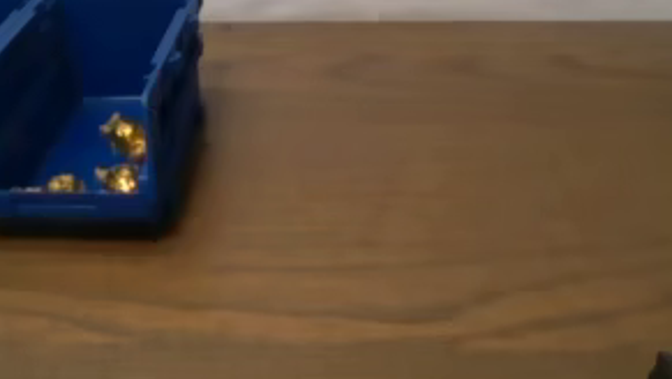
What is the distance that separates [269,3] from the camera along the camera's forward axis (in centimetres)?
59.7

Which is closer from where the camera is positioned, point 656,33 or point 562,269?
point 562,269

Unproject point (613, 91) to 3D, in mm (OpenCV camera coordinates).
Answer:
(190, -68, 525)

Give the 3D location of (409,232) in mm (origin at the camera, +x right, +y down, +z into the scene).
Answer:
(38, 21, 399)

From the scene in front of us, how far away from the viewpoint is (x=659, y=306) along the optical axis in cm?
35.6

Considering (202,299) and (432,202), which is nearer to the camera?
(202,299)

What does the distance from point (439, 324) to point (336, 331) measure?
4.7 cm

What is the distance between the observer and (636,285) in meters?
0.37

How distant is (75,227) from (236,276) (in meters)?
0.09

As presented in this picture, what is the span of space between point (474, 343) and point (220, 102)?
0.25m

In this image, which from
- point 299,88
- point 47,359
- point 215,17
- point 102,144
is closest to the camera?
point 47,359

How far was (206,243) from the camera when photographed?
38.6 centimetres

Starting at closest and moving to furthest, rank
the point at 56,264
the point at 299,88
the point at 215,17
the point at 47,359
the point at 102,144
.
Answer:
the point at 47,359, the point at 56,264, the point at 102,144, the point at 299,88, the point at 215,17

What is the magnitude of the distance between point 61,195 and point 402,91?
0.25m

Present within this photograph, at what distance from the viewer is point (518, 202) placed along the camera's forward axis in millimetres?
422

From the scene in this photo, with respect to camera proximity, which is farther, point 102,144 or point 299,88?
point 299,88

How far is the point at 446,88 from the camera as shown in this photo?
52.7 centimetres

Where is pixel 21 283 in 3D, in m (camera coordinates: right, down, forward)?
(-0.149, 0.044, 0.355)

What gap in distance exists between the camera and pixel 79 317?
34.0 cm

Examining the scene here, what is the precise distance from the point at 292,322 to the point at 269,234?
0.210ft

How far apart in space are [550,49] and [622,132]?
123 mm

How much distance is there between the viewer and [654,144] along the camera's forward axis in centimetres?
47.0

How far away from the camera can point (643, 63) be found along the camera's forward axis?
1.846 ft
